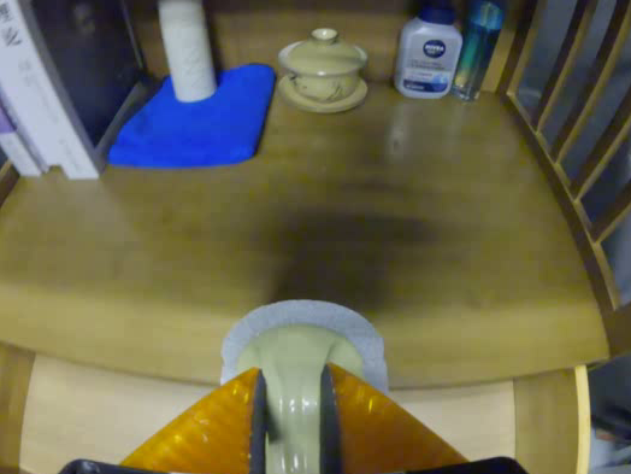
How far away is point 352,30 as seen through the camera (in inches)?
13.70

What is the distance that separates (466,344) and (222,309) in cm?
16.0

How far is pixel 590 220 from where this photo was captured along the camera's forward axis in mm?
271

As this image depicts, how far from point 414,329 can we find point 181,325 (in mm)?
149

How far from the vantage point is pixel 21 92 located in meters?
0.215

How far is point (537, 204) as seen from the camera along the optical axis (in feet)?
0.985

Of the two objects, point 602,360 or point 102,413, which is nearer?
point 602,360

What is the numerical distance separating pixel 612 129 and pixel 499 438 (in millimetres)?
305

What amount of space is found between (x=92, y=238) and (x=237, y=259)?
12.4cm

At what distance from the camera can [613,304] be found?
21.9 cm

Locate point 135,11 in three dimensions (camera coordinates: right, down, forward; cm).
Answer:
(-18.7, -26.9, 30.6)

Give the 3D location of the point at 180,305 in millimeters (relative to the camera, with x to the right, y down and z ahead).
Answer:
(-89, 53, 243)

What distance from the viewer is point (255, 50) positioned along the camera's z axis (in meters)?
0.372

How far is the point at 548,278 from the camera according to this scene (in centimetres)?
25.6

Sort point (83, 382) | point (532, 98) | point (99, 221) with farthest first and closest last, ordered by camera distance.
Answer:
1. point (532, 98)
2. point (83, 382)
3. point (99, 221)

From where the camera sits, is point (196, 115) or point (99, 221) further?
point (196, 115)

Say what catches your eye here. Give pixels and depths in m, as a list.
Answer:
- blue cloth (198, 123): 0.335 m
- blue cap (436, 13): 0.292 m
- wooden countertop (361, 223): 0.286 m
- white pump bottle (186, 24): 0.292 m
- open drawer (95, 417): 0.286 m
- saucer (316, 106): 0.352 m

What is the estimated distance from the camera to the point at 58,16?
0.196m
